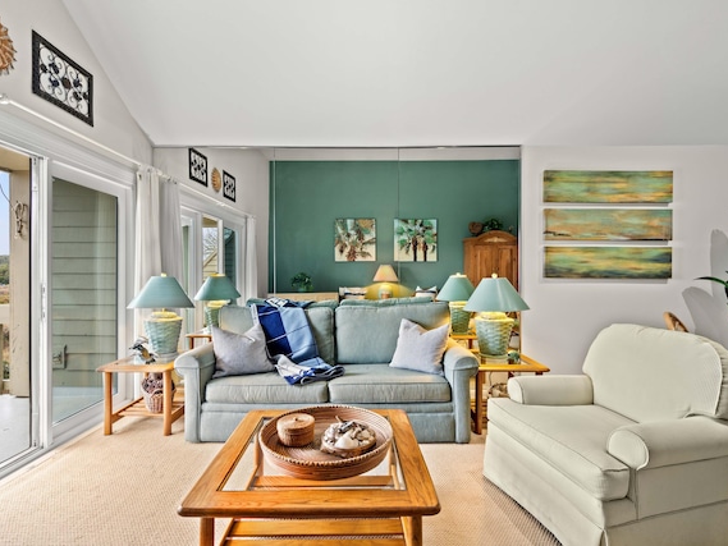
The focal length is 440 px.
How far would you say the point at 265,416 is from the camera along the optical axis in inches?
90.4

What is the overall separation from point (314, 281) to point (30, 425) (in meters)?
2.30

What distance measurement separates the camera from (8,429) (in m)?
2.76

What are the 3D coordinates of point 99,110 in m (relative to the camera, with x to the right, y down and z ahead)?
(-1.99, -1.22, 3.25)

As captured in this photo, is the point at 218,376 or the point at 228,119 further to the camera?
the point at 228,119

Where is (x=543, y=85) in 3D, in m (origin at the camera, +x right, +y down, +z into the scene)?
(1.41, -1.48, 3.49)

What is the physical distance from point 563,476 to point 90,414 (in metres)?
3.24

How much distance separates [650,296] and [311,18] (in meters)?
3.79

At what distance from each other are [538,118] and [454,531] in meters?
3.28

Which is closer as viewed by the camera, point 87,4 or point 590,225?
point 87,4

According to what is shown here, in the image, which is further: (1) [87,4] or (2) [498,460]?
(1) [87,4]

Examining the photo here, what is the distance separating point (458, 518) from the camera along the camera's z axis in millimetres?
2076

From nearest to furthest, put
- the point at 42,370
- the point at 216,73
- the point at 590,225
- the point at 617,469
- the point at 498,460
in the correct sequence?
the point at 617,469 < the point at 498,460 < the point at 42,370 < the point at 216,73 < the point at 590,225

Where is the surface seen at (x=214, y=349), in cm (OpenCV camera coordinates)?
(-107, 55, 312)

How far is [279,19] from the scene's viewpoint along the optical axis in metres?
3.02

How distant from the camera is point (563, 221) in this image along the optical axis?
4123mm

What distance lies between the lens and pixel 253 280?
413 cm

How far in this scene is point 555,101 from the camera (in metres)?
3.65

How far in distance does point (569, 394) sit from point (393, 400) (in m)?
1.06

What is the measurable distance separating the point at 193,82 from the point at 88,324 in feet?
6.74

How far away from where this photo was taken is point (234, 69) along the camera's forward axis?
338 cm

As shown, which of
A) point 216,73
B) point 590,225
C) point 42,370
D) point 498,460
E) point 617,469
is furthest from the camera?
point 590,225

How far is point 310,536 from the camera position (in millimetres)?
1673
